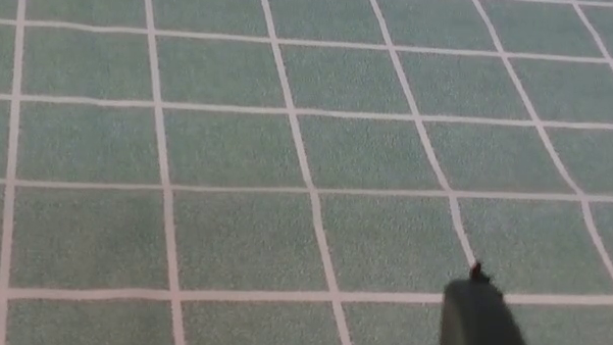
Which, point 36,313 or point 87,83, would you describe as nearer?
point 36,313

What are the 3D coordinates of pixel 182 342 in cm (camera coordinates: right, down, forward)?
(-3.4, 4.7, 25.4)

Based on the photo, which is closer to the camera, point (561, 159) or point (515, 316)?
point (515, 316)

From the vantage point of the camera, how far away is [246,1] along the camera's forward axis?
0.37m

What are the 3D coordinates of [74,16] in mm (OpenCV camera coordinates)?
(-86, -58, 336)

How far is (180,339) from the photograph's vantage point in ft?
0.83

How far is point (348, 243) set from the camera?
0.961ft

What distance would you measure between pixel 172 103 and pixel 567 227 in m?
0.14

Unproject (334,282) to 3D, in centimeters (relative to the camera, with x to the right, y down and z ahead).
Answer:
(0.8, 3.3, 28.1)

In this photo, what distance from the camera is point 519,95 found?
0.37 metres

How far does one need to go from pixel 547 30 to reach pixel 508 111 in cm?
6.3

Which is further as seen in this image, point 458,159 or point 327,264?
point 458,159

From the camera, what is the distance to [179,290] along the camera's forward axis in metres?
0.27

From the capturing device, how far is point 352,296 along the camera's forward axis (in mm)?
279

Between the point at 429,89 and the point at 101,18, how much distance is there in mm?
127

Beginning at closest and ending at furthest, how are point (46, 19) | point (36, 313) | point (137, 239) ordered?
point (36, 313), point (137, 239), point (46, 19)

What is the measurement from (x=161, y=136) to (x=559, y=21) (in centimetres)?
19.3

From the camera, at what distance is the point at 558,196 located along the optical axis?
1.088 ft

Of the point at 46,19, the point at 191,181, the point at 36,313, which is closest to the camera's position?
the point at 36,313

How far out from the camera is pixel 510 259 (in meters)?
0.30

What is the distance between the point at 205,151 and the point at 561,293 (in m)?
0.12

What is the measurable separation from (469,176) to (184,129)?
100mm

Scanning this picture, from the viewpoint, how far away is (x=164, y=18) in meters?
0.35
